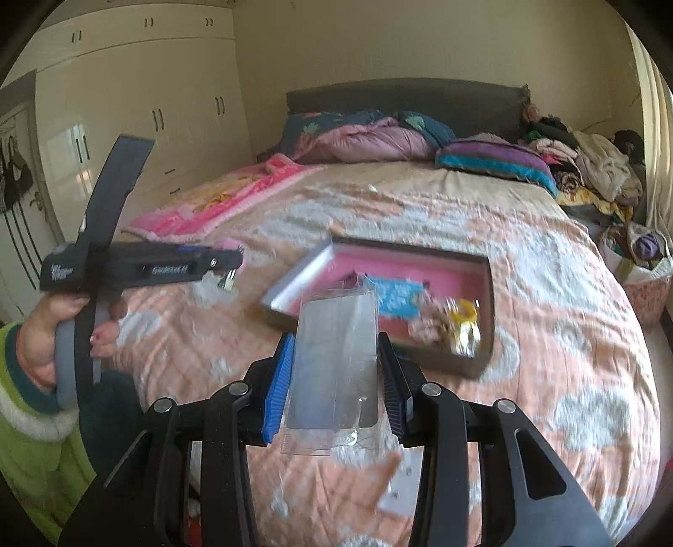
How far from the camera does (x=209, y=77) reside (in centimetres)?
189.3

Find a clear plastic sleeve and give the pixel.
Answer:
(332, 366)

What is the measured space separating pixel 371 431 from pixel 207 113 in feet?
9.76

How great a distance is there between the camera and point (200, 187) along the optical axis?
136.3 centimetres

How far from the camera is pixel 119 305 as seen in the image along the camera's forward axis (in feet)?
0.47

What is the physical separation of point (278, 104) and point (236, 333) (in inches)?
109.27

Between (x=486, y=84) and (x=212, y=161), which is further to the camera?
(x=212, y=161)

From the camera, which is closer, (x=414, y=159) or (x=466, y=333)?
(x=466, y=333)

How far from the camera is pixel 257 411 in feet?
0.22

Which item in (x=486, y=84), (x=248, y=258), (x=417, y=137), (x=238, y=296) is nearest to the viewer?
(x=238, y=296)

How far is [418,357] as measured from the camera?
0.864 ft

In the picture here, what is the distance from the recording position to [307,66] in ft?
6.34

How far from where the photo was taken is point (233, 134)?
8.098 feet

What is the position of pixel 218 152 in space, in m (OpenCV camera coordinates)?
(-1.264, -1.337, 2.383)

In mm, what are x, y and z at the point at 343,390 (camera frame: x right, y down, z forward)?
(4, 49, 104)

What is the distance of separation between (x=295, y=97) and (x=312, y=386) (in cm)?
268.0

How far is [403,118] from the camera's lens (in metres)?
1.22

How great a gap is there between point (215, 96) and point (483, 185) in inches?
107.77
